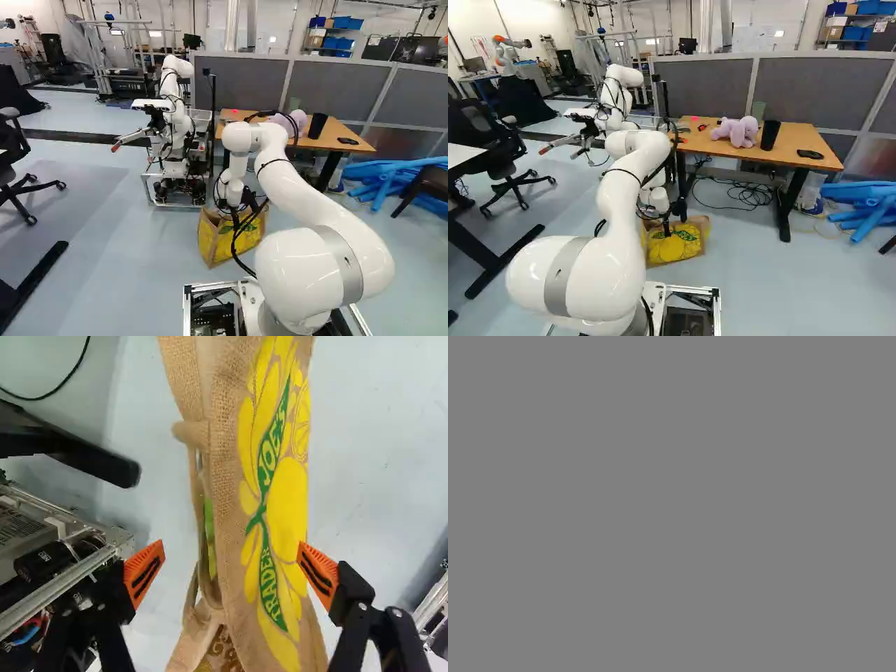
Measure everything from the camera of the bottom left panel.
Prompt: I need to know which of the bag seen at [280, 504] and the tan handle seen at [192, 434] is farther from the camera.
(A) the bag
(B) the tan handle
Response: (A) the bag

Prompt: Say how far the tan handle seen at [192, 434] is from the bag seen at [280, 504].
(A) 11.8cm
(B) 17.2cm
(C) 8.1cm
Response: (B) 17.2cm

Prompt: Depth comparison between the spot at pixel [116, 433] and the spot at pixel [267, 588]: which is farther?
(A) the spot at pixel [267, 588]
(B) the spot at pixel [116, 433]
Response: (B) the spot at pixel [116, 433]

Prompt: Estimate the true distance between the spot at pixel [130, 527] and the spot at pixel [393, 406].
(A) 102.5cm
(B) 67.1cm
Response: (B) 67.1cm

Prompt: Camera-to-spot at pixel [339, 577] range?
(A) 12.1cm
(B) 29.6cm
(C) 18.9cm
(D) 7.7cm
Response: (A) 12.1cm

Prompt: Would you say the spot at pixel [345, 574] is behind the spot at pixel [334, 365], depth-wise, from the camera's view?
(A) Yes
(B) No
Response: (B) No

